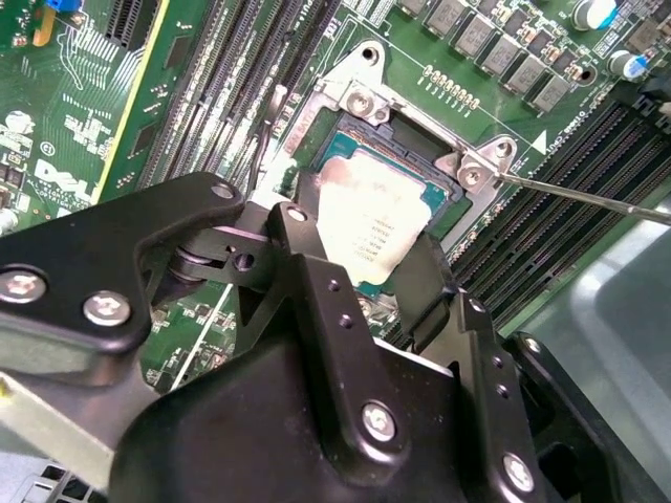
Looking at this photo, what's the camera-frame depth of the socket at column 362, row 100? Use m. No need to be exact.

0.13m.

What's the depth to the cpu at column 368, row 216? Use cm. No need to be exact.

15cm.

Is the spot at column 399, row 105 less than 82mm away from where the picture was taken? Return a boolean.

False

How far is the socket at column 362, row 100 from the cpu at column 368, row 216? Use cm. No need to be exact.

4cm.

